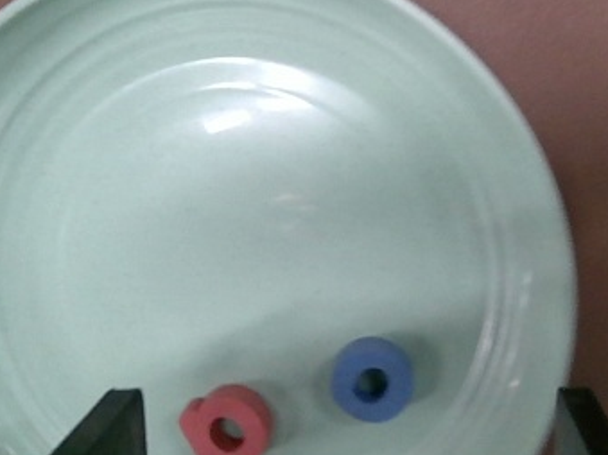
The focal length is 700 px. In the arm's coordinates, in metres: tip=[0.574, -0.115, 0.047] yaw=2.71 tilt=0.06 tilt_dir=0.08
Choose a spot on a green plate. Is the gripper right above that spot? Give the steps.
Green plate: pixel (51, 153)
Going straight down, the gripper lands at: (371, 325)
Offset right in the image ~ -0.097 m
Offset up in the image ~ 0.055 m
Image right, in the arm's axes = (cos(yaw), sin(yaw)) = (cos(2.71), sin(2.71)) = (-0.908, 0.418)
Image up, in the arm's axes = (-sin(yaw), cos(yaw)) = (-0.418, -0.908)
Move = offset right * image right + offset up * image up = -0.097 * (-0.908, 0.418) + 0.055 * (-0.418, -0.908) = (0.065, -0.090) m
Goal = tip + move = (0.574, -0.115) + (0.065, -0.090) = (0.639, -0.205) m
Length of the move = sqrt(0.065**2 + (-0.090)**2) = 0.111 m
Lined up (within 0.02 m)? 0.111 >= 0.02, so no
